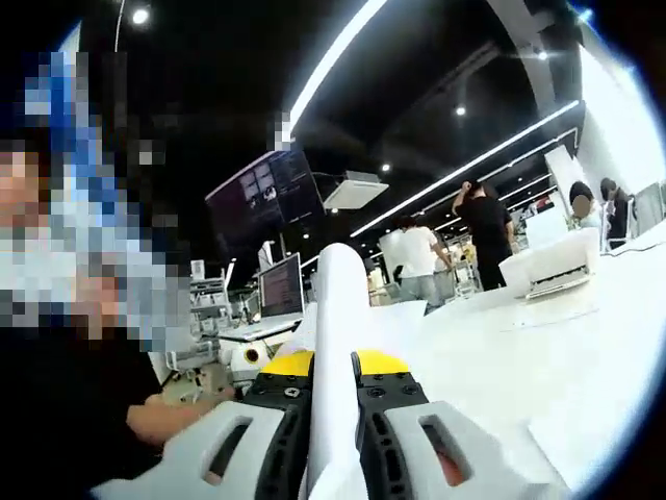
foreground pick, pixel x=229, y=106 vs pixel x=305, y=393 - pixel x=305, y=393
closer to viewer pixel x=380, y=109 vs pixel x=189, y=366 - pixel x=189, y=366
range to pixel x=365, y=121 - 2.44m
